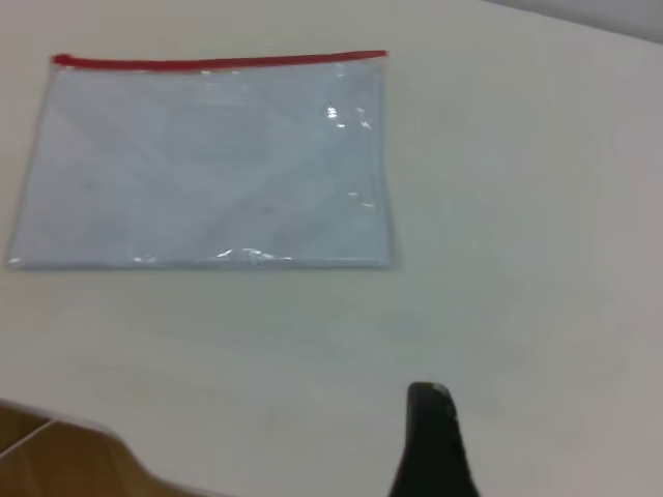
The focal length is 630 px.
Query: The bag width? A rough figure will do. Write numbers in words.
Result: three hundred thirteen millimetres
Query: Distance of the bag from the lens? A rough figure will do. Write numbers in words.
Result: five hundred sixty-seven millimetres
